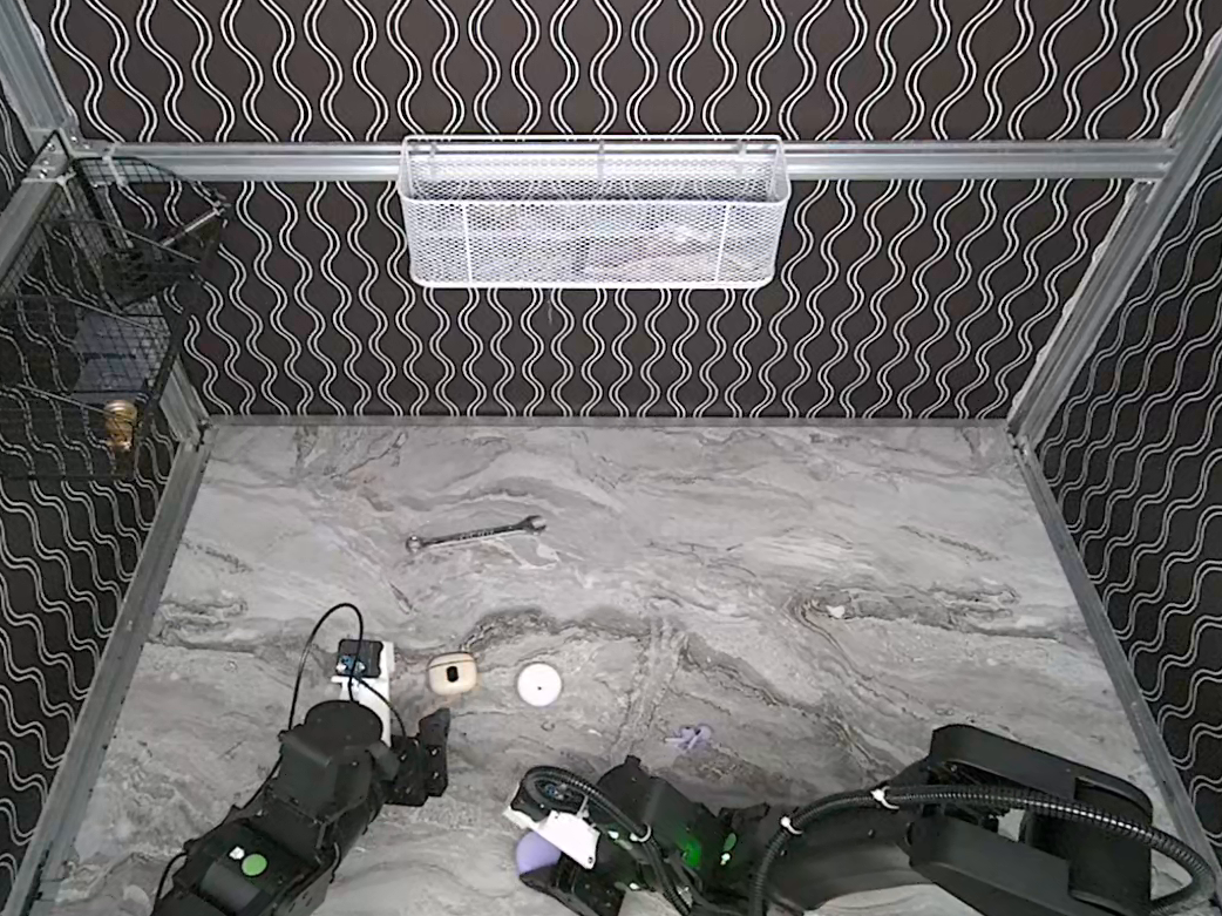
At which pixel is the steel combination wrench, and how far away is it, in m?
(527, 520), 1.118 m
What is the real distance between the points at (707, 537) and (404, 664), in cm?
40.9
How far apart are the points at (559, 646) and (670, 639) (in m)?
0.13
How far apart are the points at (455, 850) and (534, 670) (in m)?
0.21
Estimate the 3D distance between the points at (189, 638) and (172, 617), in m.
0.04
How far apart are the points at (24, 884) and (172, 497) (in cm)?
51.2
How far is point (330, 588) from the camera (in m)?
1.06
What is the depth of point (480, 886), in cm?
84.7
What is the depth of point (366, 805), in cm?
68.5
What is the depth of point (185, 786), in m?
0.91
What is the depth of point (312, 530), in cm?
111.6
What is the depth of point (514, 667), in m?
0.99
